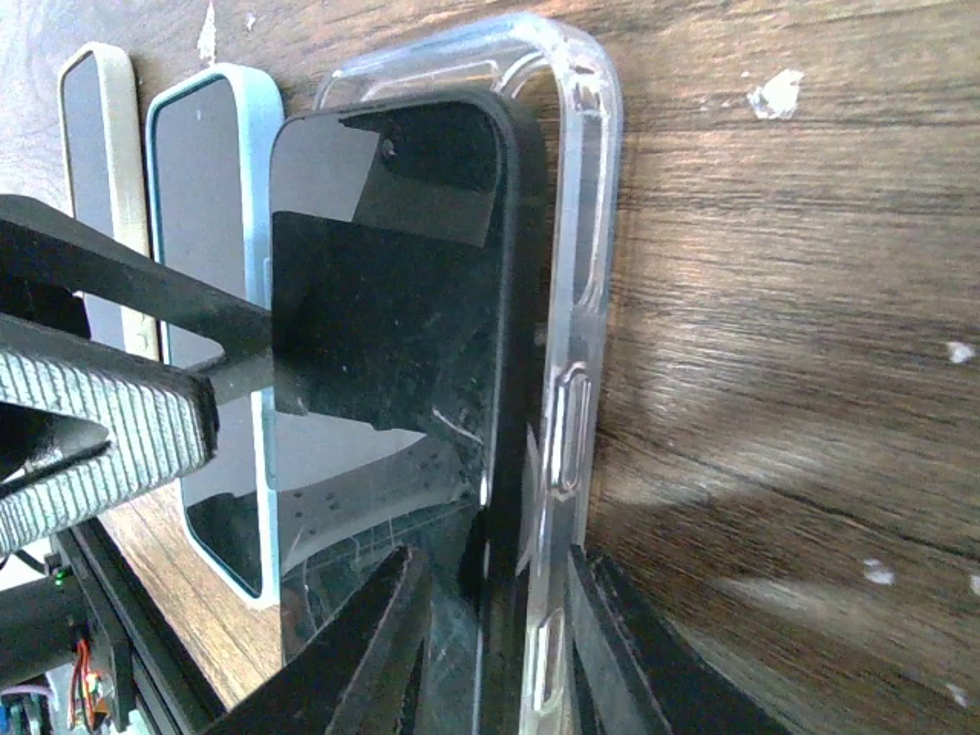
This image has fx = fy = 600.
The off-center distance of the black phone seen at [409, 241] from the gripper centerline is 0.6 inches to the left.
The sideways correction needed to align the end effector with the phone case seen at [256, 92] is 2.3 inches to the left.
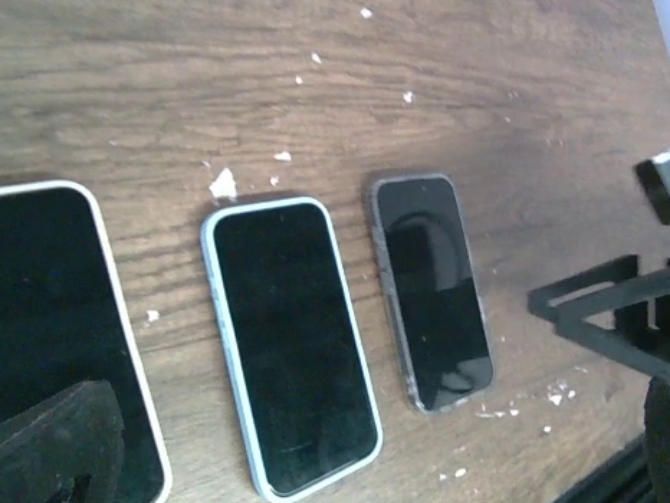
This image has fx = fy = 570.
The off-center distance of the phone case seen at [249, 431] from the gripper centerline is 2.5 inches to the left.
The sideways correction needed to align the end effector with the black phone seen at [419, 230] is 1.0 inches to the right.
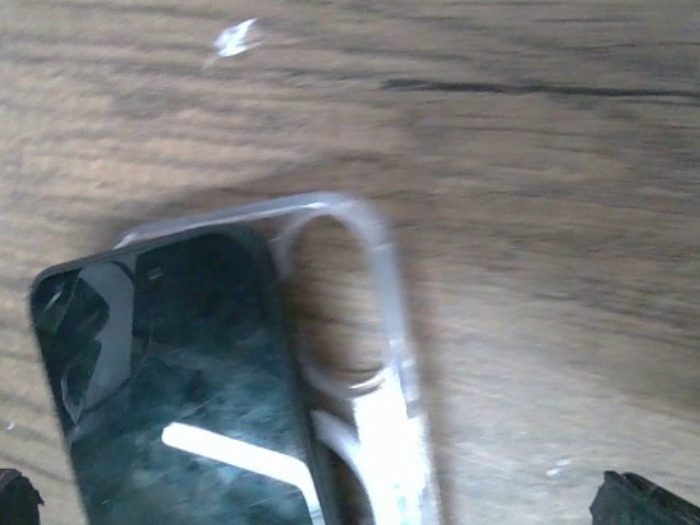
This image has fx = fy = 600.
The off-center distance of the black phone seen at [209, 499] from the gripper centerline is 1.0 inches to the left.
